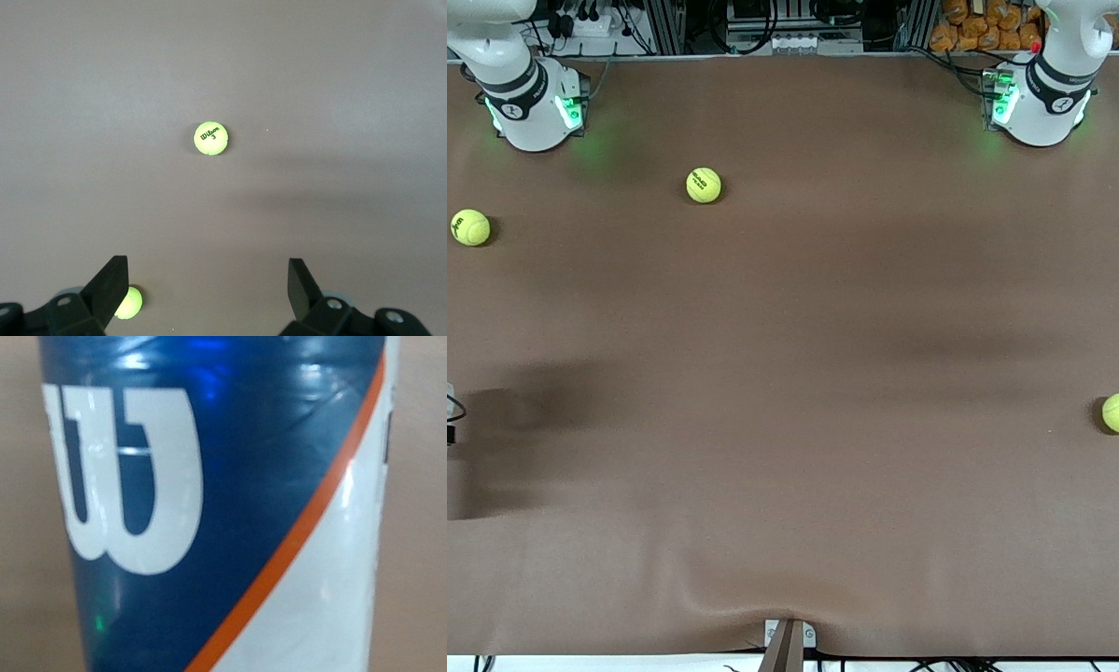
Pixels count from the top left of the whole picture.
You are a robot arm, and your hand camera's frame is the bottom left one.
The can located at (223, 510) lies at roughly 8.3 cm from the camera.
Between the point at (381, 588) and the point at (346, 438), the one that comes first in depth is the point at (346, 438).
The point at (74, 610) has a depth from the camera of 25.9 cm.
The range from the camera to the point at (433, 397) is 20.8 cm.
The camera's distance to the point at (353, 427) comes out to 8.5 cm.
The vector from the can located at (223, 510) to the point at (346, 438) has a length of 2.8 cm.
